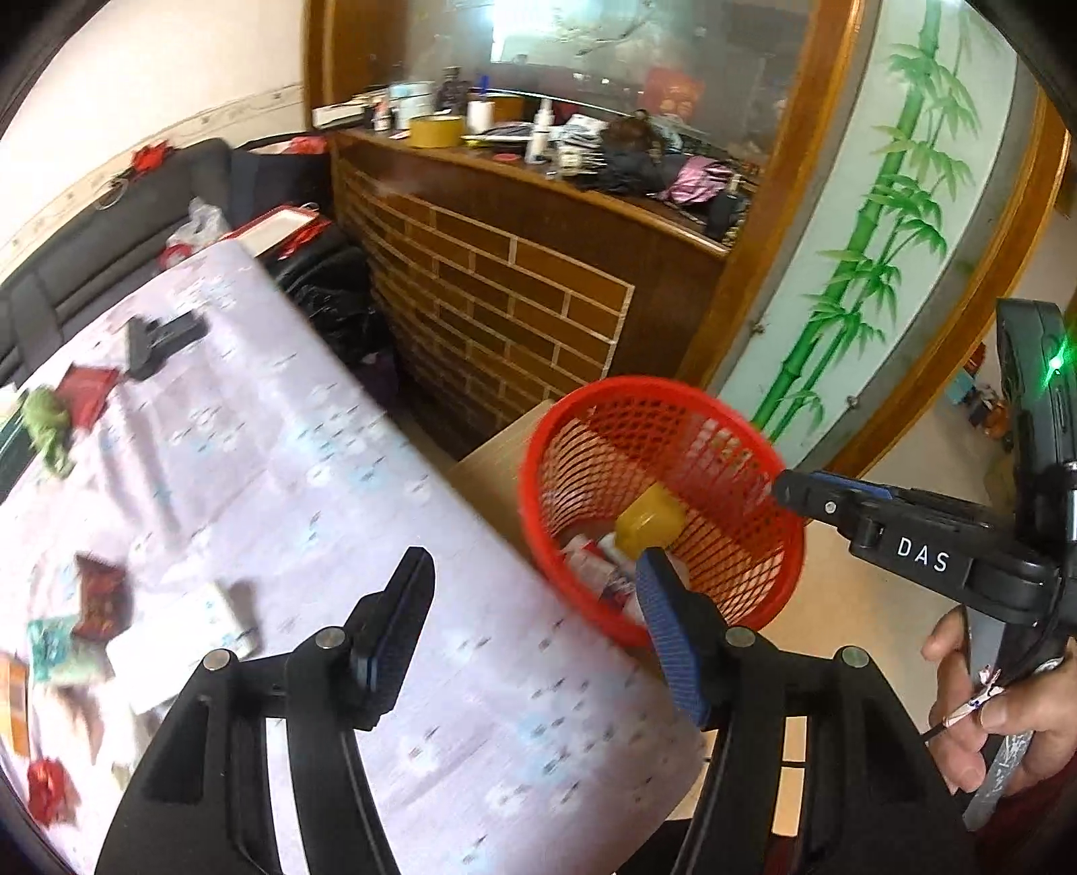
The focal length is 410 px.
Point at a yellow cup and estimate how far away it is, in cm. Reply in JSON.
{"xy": [649, 525], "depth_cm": 34.6}
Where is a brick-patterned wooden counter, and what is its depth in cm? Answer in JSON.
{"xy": [511, 296], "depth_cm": 67.3}
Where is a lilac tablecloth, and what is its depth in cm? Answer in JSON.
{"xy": [303, 471], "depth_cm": 27.0}
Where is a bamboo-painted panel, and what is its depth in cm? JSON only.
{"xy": [861, 256], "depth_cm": 37.6}
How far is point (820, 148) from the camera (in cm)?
25.7
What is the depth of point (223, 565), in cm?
21.8
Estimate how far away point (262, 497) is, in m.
0.254
